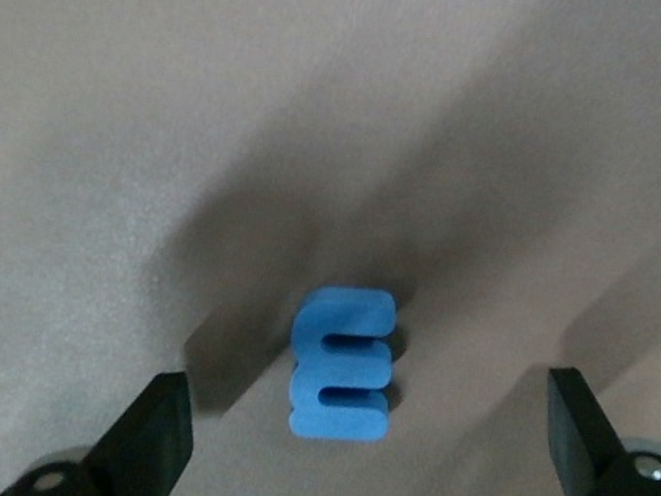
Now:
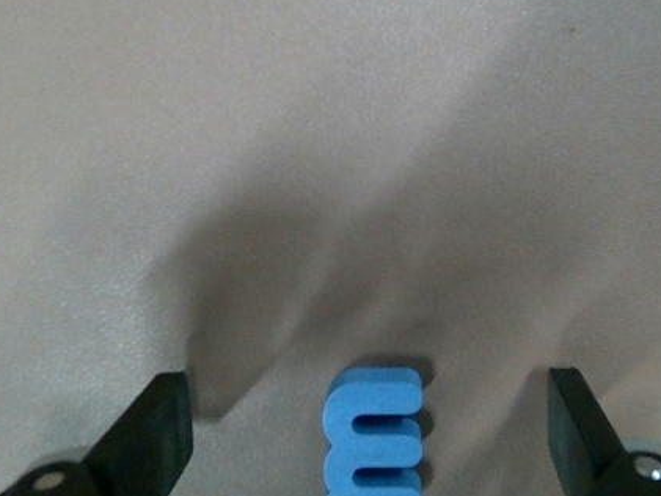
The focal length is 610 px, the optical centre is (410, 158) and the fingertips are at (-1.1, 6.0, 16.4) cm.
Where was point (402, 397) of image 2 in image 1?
[374, 318]
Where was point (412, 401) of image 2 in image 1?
[384, 322]
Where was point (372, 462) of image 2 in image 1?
[340, 382]
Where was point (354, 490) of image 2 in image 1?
[319, 408]
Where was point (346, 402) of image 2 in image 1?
[315, 320]
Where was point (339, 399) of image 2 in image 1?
[308, 317]
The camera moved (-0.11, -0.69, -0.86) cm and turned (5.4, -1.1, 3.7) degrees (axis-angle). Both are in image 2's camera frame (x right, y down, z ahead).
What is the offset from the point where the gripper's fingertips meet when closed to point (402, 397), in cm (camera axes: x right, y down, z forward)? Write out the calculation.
Match in image 1: (374, 318)
Lens distortion: small, but the point shifts too little to triangulate reliably
Depth ≈ 14.7 cm
Right of the camera = (x - centre x) · depth / focal length = (402 - 410) · 14.7 / 610 = -0.2 cm
Down from the camera = (y - centre y) · depth / focal length = (397 - 158) · 14.7 / 610 = 5.8 cm
From the fingertips = (right, down, depth) - fingertips = (-0.2, 5.8, 14.7) - (-1.1, 6.0, 16.4) = (0.9, -0.2, -1.7) cm
Would closing now pinch that exact spot? yes
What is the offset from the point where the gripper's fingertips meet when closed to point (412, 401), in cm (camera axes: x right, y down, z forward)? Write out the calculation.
Match in image 1: (384, 322)
Lens distortion: small
With the camera's turn undone = (384, 322) rotated by (-5.4, 1.1, -3.7) degrees = (408, 386)
Disparity in y = 386 - 401 = -15 px
Pixels from centre = 386 - 158 = 228 px
Depth = (focal length · move down - pixels from centre · move ahead) / disparity = (610 · (-0.69) - 228 · (-0.86)) / (-15) = (-420.9 - (-196.08)) / (-15) = -224.82 / (-15) = 15.0 cm
Right of the camera = (x - centre x) · depth / focal length = (412 - 410) · 15.0 / 610 = 0.0 cm
Down from the camera = (y - centre y) · depth / focal length = (401 - 158) · 15.0 / 610 = 6.0 cm
From the fingertips = (right, down, depth) - fingertips = (0.0, 6.0, 15.0) - (-1.1, 6.0, 16.4) = (1.1, 0.0, -1.4) cm
Would closing now pinch that exact spot? yes
